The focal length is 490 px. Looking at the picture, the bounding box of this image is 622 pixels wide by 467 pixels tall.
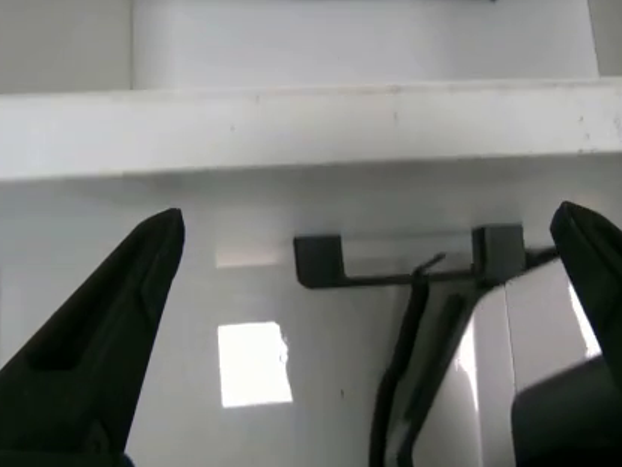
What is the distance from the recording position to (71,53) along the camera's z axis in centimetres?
22.2

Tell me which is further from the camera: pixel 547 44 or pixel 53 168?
pixel 547 44

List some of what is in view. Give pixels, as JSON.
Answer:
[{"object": "black drawer handle", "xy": [405, 261]}]

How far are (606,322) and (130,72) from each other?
27.5cm

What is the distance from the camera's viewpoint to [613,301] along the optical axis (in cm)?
9.8

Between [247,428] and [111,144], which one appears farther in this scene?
[247,428]

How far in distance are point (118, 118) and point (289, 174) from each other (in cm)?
4.2

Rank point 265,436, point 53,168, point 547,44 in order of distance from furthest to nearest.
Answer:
point 265,436 > point 547,44 > point 53,168

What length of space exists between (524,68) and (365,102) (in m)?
0.223

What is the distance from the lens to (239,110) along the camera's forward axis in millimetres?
119

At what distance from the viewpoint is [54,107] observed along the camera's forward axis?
120 mm

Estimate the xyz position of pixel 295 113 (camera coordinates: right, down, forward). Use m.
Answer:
(-0.004, -0.029, 0.119)

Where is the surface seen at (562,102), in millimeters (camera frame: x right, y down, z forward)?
(64, -33, 122)

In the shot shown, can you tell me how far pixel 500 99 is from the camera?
0.121m

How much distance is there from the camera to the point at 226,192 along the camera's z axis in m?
0.139

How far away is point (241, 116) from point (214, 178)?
18 mm

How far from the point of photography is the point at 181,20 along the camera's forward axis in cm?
30.1

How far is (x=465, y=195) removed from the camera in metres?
0.154
